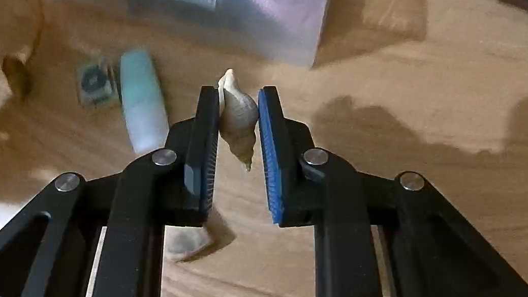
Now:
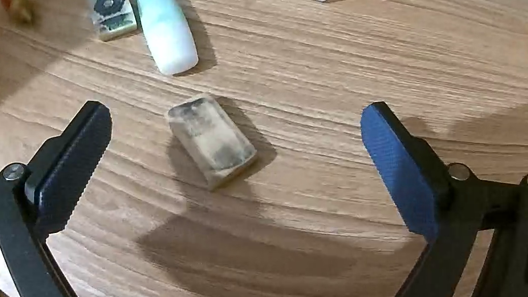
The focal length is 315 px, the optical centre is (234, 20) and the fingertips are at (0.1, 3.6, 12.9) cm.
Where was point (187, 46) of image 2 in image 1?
[159, 129]
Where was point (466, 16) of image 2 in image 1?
[477, 67]
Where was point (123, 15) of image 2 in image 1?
[105, 94]
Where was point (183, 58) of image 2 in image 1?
[154, 142]
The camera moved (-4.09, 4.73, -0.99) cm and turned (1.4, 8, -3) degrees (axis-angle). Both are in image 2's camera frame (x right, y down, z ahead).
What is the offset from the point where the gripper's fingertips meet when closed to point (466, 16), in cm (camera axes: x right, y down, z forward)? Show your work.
Same point in image 1: (477, 67)
Lens distortion: too large to triangulate
Estimated depth ≈ 19.6 cm
Right of the camera ≈ 18.0 cm
Down from the camera ≈ -0.3 cm
Offset = (right, down, depth) - fingertips = (18.0, -0.3, 19.6) - (0.1, 3.6, 12.9) = (17.9, -3.9, 6.7) cm
If I closed now, would that point be between the fingertips? no
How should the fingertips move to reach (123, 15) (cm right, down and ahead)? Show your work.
Same point in image 1: (105, 94)
Lens distortion: too large to triangulate
Estimated depth ≈ 17.2 cm
Right of the camera ≈ -6.3 cm
Down from the camera ≈ -0.3 cm
Offset = (right, down, depth) - fingertips = (-6.3, -0.3, 17.2) - (0.1, 3.6, 12.9) = (-6.4, -3.9, 4.3) cm
If I closed now, would that point be between the fingertips? no
